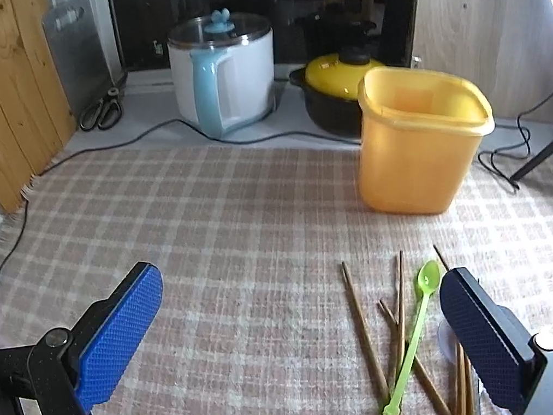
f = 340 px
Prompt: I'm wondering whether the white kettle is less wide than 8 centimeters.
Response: No

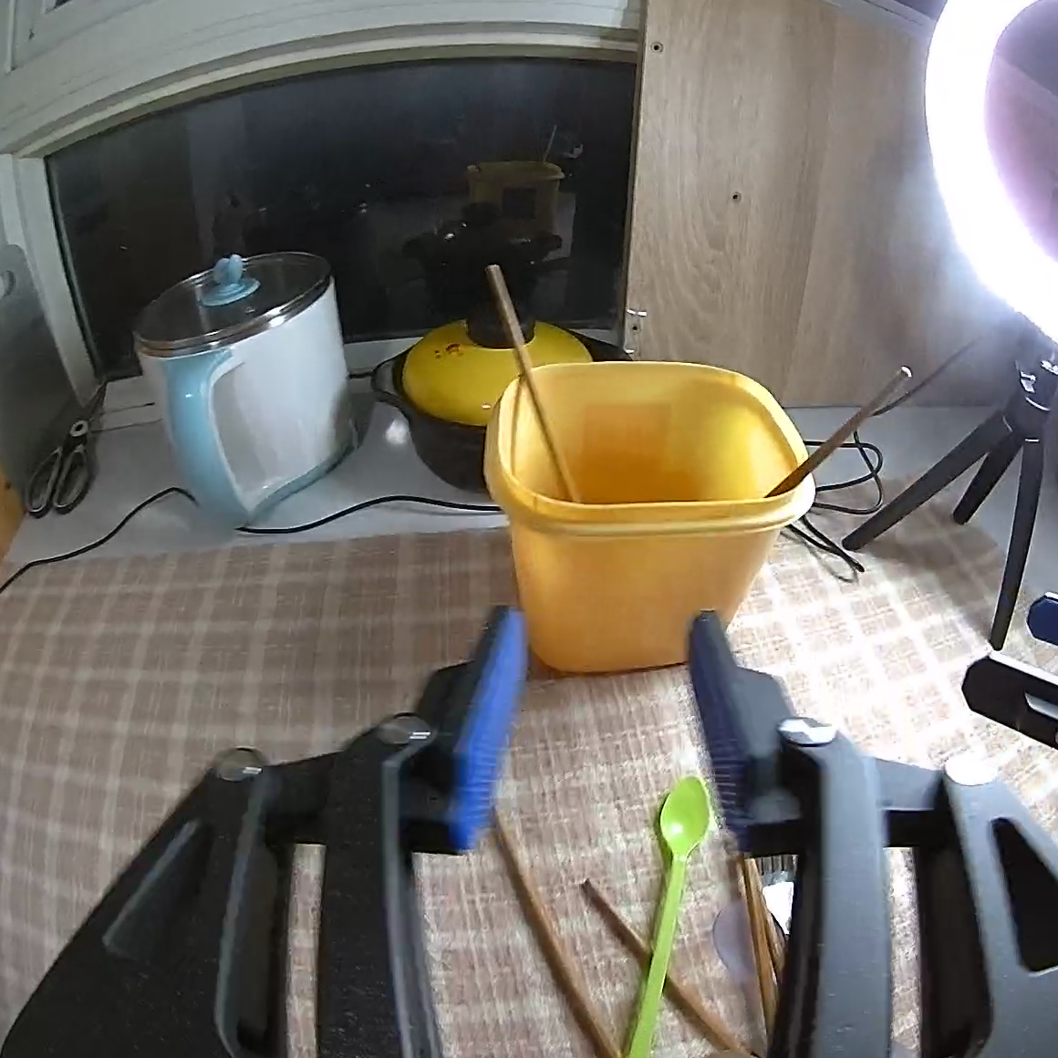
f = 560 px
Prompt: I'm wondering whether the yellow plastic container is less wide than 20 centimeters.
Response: Yes

